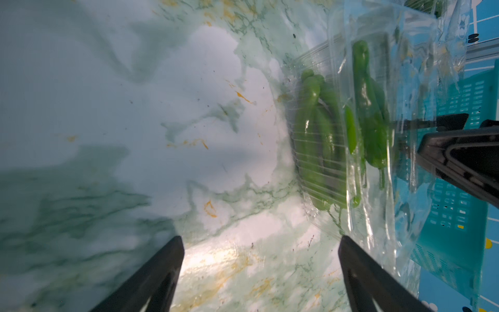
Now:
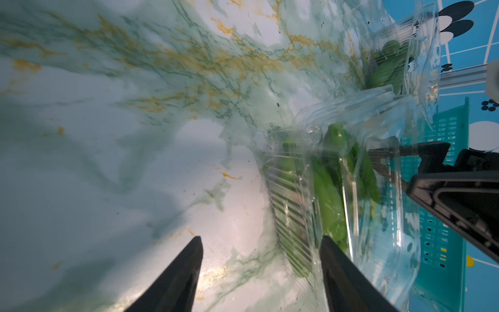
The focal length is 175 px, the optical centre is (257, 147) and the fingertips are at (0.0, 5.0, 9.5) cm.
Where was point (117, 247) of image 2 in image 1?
[129, 137]
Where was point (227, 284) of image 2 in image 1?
[240, 209]
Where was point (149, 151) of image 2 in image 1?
[162, 46]
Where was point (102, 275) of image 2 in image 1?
[116, 162]
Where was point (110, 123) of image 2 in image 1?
[123, 3]
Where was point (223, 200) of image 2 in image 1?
[238, 121]
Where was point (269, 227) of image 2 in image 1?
[283, 163]
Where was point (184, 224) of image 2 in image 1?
[198, 134]
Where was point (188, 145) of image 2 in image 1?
[202, 51]
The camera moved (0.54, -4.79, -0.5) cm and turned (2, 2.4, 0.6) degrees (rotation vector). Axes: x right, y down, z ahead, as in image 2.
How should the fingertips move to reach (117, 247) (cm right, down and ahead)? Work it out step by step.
Same point in image 1: (129, 137)
Lens distortion: small
Without the rotation = (129, 137) rotated by (-2, -2.4, -0.6) degrees = (117, 144)
Disparity in y = 144 − 247 = -103 px
Pixels from centre = 144 − 147 = -3 px
Depth = (focal length × move down − pixels from centre × move ahead) / disparity = (175 × (-4.79) − (-3) × (-0.5)) / (-103) = (-838.25 − 1.5) / (-103) = -839.75 / (-103) = 8.2 cm
Right of the camera ≈ -6.6 cm
Down from the camera ≈ 4.4 cm
Offset = (right, down, depth) − fingertips = (-6.6, 4.4, 8.2) − (0.0, 5.0, 9.5) = (-6.6, -0.6, -1.3) cm
If I closed now, would that point be between the fingertips? no
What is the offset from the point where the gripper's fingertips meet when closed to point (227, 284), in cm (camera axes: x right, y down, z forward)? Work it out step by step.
Same point in image 1: (240, 209)
Lens distortion: small
Without the rotation = (240, 209) rotated by (-2, -2.4, -0.6) degrees = (233, 217)
Disparity in y = 217 − 284 = -67 px
Pixels from centre = 217 − 147 = 70 px
Depth = (focal length × move down − pixels from centre × move ahead) / disparity = (175 × (-4.79) − 70 × (-0.5)) / (-67) = (-838.25 − (-35)) / (-67) = -803.25 / (-67) = 12.0 cm
Right of the camera ≈ -2.1 cm
Down from the camera ≈ 8.9 cm
Offset = (right, down, depth) − fingertips = (-2.1, 8.9, 12.0) − (0.0, 5.0, 9.5) = (-2.1, 3.9, 2.5) cm
If I closed now, would that point be between the fingertips? no
